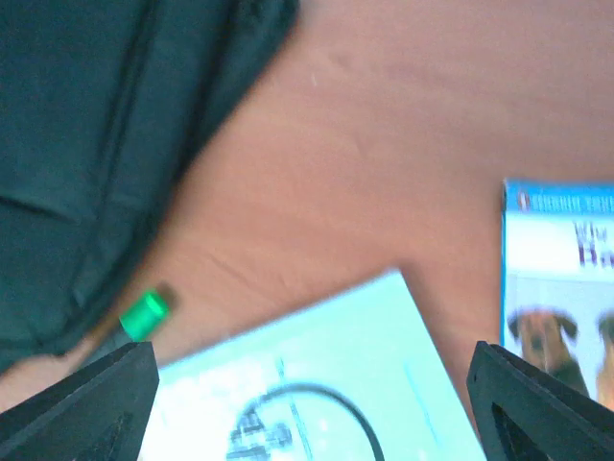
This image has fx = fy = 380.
To set a cup down right next to the green highlighter @ 144,315, which side of the image should it go on, left or right? Answer in JSON.
Answer: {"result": "left"}
To help someone find the dog book @ 567,279, should I tell them to look left of the white booklet @ 317,394 in the image? Answer in JSON.
Answer: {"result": "no"}
Panning which way, right or left, would be a mistake if you want the dog book @ 567,279 centred in the shot? Answer in JSON.
Answer: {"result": "left"}
If the green highlighter @ 144,315 were slid straight toward the white booklet @ 317,394, would it move right or left across the image? Answer in JSON.
Answer: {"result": "right"}
If you pan a magnifier upward starting at the photo's bottom edge, which of the white booklet @ 317,394 or the dog book @ 567,279 does it pass over first? Answer in JSON.
Answer: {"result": "the white booklet"}
